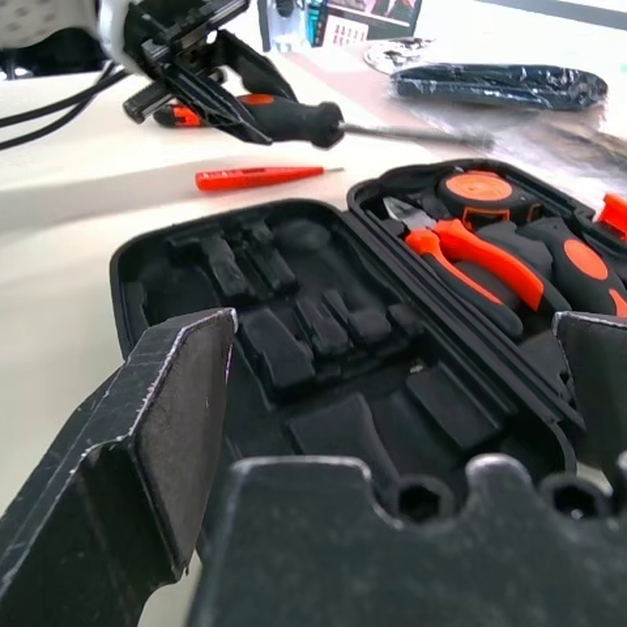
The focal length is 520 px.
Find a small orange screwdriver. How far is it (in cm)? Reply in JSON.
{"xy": [259, 174], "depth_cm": 40.9}
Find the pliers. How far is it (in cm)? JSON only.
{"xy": [504, 265], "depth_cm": 29.2}
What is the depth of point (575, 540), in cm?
4.4
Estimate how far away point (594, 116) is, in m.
0.494
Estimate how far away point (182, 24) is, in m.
0.299
